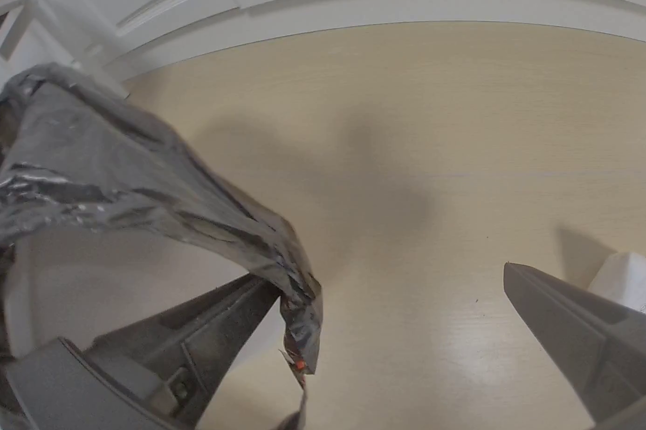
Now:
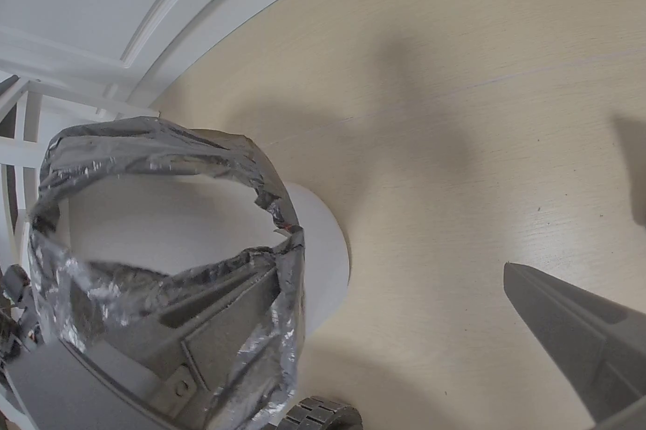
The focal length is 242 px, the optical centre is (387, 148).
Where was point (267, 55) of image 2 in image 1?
[255, 84]
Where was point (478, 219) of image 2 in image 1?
[417, 300]
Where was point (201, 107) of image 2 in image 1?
[173, 107]
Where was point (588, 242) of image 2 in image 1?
[519, 337]
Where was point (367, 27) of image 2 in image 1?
[358, 93]
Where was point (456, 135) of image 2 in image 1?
[412, 216]
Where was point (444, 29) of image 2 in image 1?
[426, 116]
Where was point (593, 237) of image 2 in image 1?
[524, 333]
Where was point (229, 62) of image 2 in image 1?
[216, 75]
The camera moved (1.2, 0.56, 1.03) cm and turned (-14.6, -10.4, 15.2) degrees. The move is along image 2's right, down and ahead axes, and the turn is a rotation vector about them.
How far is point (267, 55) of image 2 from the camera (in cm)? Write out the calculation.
Same point in image 1: (255, 84)
Lens distortion: too large to triangulate
Depth ≈ 35.3 cm
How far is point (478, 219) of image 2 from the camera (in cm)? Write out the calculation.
Same point in image 1: (417, 300)
Lens distortion: too large to triangulate
Depth ≈ 21.5 cm
